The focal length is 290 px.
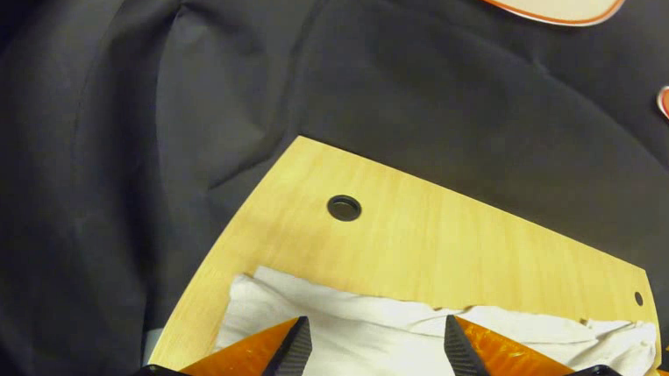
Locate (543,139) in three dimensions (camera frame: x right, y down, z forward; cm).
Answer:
(33.1, -9.7, 35.6)

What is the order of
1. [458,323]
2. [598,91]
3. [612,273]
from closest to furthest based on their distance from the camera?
[458,323], [598,91], [612,273]

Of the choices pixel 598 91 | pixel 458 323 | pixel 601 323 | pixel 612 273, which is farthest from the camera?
pixel 612 273

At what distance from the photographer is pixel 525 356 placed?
73 millimetres

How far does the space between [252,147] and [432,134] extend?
0.315m

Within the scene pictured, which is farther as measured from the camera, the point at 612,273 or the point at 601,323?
the point at 612,273

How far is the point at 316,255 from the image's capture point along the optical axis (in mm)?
376

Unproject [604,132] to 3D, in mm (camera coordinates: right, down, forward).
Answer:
(409, -111, 276)

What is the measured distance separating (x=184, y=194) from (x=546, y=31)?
0.623m

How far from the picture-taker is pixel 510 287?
0.382 m

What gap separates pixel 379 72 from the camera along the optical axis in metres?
0.401

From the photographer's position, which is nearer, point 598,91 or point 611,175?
point 598,91

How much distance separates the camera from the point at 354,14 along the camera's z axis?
0.326 m

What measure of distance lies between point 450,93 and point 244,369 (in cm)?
44.1

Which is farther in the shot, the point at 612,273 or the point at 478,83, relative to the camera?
the point at 612,273

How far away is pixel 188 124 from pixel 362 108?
29.6 centimetres

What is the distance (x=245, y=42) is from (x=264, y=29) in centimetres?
3.6

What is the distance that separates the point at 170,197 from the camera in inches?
17.94

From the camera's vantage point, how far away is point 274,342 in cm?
10.9

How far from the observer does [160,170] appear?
428mm

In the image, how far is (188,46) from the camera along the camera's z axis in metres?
0.339

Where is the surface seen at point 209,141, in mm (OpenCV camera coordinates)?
(-208, -89, 429)

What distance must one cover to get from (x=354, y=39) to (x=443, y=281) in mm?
433
